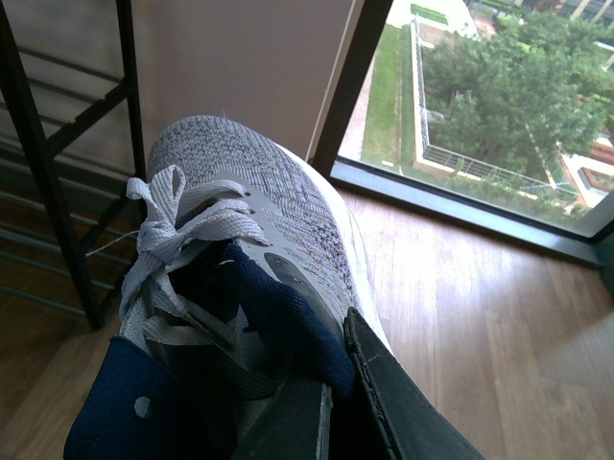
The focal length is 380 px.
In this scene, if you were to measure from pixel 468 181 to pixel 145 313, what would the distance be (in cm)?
105.8

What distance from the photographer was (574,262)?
1081 millimetres

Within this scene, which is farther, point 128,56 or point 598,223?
point 598,223

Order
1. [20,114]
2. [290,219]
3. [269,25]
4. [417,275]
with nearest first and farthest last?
[290,219] < [20,114] < [269,25] < [417,275]

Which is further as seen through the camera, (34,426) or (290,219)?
(34,426)

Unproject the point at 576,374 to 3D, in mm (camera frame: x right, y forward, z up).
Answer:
(596, 838, -310)

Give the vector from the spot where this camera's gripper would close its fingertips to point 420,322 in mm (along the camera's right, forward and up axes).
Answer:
(237, 723, -168)

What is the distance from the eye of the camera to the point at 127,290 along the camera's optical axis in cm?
11.3

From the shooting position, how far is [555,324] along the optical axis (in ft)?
3.042

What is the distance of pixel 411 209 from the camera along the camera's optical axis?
41.24 inches

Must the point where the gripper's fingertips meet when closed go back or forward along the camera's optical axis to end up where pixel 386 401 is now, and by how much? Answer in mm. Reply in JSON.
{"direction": "back", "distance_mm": 35}

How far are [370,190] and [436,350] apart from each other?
1.417 feet

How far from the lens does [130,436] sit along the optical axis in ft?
0.302

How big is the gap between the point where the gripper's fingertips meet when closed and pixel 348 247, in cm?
4.9

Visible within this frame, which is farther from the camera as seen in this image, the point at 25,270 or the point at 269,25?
the point at 25,270

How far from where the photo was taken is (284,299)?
76mm

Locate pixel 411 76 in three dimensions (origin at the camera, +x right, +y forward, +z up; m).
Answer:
(0.241, 0.883, 0.368)

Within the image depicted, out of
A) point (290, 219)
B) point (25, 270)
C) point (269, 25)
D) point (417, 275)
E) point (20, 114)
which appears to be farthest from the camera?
point (417, 275)

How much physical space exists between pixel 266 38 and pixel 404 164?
2.091 feet

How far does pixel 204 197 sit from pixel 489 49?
0.884 m

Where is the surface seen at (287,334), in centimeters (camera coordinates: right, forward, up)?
(-0.4, 7.6, -2.0)

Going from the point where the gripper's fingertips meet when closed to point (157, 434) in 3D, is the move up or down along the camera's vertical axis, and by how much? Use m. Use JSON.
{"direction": "down", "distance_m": 0.028}

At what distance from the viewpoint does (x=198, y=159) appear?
0.514ft

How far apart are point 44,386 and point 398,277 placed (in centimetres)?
71.2

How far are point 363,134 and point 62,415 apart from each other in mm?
862

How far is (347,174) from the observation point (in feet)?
3.330

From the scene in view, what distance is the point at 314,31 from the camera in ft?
1.572
